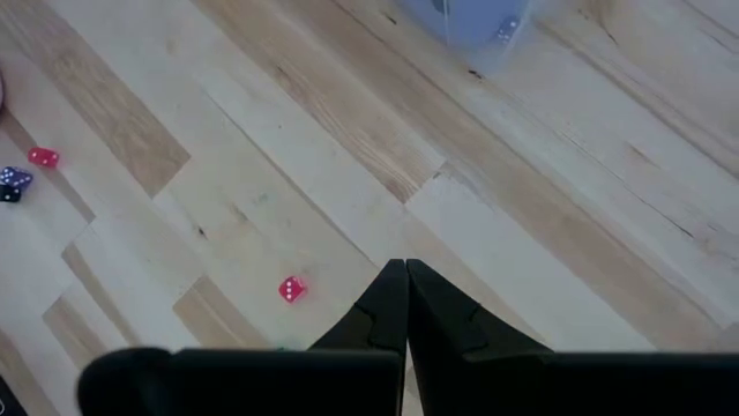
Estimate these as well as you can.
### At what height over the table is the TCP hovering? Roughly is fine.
About 15 cm

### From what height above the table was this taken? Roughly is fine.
About 26 cm

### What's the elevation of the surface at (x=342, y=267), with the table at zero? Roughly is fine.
About 0 cm

